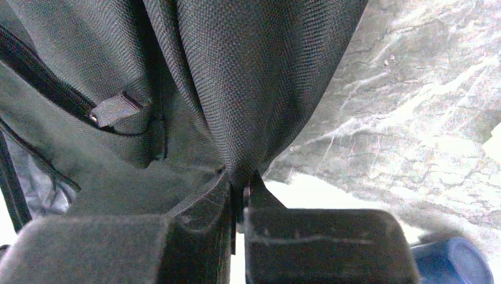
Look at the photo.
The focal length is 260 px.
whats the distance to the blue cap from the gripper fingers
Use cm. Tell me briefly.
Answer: My estimate: 10.0cm.
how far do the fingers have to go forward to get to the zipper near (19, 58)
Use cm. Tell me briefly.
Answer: 5.3cm.
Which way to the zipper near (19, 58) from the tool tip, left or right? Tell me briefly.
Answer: Left, that's it.
